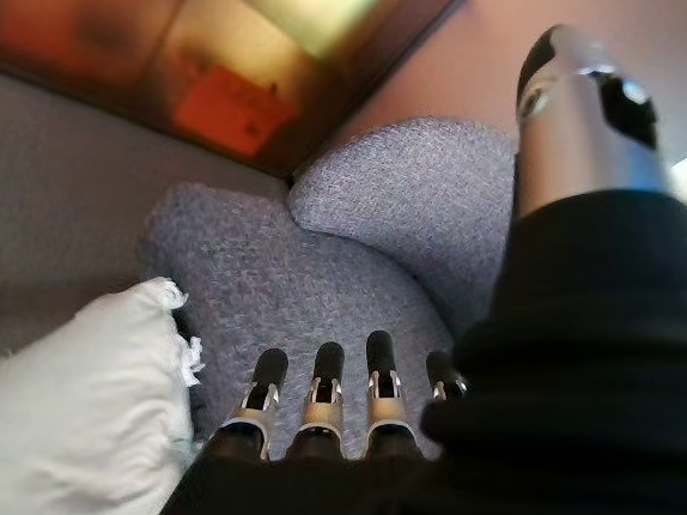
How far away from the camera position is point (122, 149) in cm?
91.8

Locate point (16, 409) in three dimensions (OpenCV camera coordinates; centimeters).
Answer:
(-30.0, 13.9, 34.3)

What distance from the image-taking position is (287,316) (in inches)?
17.92

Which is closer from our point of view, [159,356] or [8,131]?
[159,356]

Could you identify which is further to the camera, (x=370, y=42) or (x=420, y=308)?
(x=370, y=42)

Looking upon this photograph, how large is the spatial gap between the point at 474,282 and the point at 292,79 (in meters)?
0.769

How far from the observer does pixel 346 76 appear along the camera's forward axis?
3.693 feet

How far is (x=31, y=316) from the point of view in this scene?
600 mm

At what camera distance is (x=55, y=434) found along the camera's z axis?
328 millimetres

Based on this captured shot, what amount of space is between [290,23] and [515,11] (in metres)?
0.578

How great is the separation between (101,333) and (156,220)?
154 millimetres

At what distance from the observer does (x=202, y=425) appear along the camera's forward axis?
0.407 metres

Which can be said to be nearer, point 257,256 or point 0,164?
point 257,256

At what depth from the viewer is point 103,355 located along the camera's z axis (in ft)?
1.202

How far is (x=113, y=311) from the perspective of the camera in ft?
1.287

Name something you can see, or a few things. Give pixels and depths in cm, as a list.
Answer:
- chair seat (310, 280): 52.5 cm
- cushion (71, 413): 33.7 cm

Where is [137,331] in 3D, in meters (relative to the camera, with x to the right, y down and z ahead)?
(-0.212, 0.076, 0.384)

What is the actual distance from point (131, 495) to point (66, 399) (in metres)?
0.106
